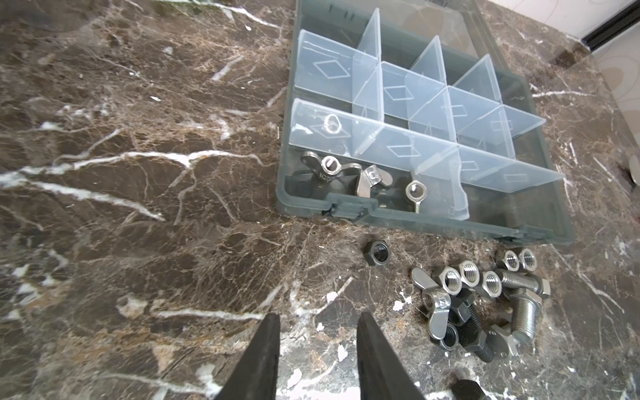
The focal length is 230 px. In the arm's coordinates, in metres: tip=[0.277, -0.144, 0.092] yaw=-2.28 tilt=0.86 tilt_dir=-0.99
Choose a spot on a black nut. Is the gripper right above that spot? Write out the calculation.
Black nut: pixel (376, 249)
Spot straight below the gripper: (281, 310)
Offset right in the picture ≈ 0.085 m
Offset up in the picture ≈ 0.045 m
Picture right, in the arm's axes = (cos(yaw), sin(yaw)) = (cos(-2.28), sin(-2.28)) = (-0.651, -0.759)
Picture up, in the arm's axes = (-sin(yaw), cos(yaw)) = (0.759, -0.651)
Move = offset right · picture right + offset up · picture up = 0.085 · (-0.651, -0.759) + 0.045 · (0.759, -0.651) = (-0.021, -0.094) m
New position = tip + move = (0.277, -0.144) + (-0.021, -0.094) = (0.256, -0.238) m
Distance to move = √((-0.021)² + (-0.094)²) = 0.096 m
Lined up (within 0.02 m)? 0.096 ≥ 0.02, so no
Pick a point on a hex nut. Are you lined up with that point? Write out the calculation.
Hex nut: pixel (467, 268)
Spot straight below the gripper: (281, 310)
Offset right in the picture ≈ 0.185 m
Offset up in the picture ≈ 0.030 m
Picture right, in the arm's axes = (cos(yaw), sin(yaw)) = (cos(-2.28), sin(-2.28)) = (-0.651, -0.759)
Picture up, in the arm's axes = (-sin(yaw), cos(yaw)) = (0.759, -0.651)
Move = offset right · picture right + offset up · picture up = 0.185 · (-0.651, -0.759) + 0.030 · (0.759, -0.651) = (-0.098, -0.160) m
New position = tip + move = (0.277, -0.144) + (-0.098, -0.160) = (0.179, -0.304) m
Distance to move = √((-0.098)² + (-0.160)²) = 0.188 m
Lined up (within 0.02 m)? 0.188 ≥ 0.02, so no
